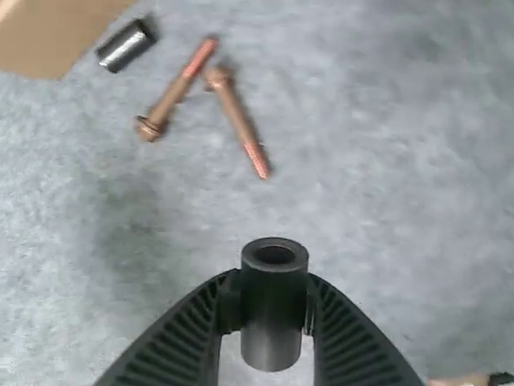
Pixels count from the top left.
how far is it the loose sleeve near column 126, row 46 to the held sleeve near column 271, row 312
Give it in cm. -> 21.7
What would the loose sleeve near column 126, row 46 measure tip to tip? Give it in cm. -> 3.9
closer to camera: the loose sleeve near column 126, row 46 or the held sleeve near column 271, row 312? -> held sleeve
